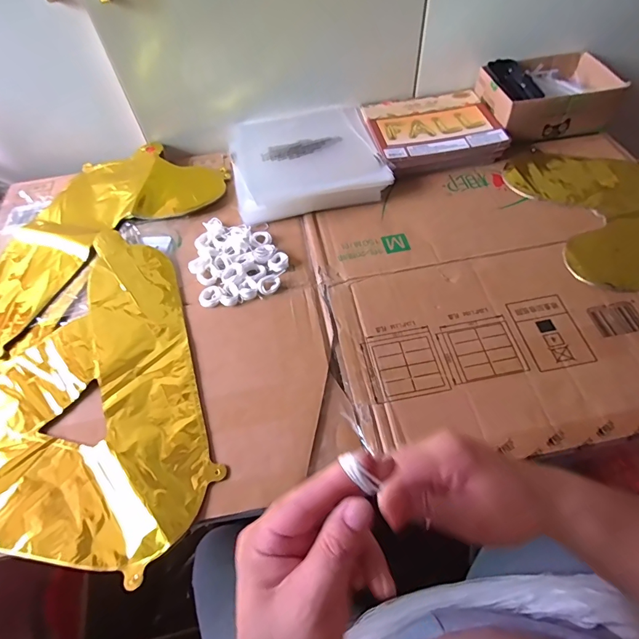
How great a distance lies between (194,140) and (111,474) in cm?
52.9

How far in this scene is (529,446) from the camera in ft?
1.309

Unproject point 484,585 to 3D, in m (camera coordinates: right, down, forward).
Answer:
(0.193, 0.311, 0.474)

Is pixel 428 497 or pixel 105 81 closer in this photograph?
pixel 428 497

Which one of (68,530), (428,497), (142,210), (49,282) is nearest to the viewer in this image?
(428,497)

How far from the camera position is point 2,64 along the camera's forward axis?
64.3 cm

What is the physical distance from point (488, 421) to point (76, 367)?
457 mm

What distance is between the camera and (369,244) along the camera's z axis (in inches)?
21.84

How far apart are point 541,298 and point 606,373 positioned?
0.107m

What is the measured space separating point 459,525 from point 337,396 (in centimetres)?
20.1

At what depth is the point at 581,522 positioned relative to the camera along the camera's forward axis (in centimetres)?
25.9

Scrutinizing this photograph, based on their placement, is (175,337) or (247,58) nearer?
(175,337)

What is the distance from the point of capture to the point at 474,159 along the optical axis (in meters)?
0.629

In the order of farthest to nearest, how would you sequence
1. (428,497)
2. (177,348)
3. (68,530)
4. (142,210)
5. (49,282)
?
(142,210)
(49,282)
(177,348)
(68,530)
(428,497)

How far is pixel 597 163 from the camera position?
62.6 cm

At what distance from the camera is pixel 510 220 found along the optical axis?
1.848ft

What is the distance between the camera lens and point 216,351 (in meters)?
0.468

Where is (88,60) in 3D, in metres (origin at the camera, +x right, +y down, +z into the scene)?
(-0.367, -0.412, 0.644)

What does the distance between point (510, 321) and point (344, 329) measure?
19.4cm

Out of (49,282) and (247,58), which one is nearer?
(49,282)

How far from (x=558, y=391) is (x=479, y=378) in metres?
0.080

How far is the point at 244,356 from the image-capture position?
0.463 meters

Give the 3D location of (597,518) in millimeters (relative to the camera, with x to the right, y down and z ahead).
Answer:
(177, 126, 258)
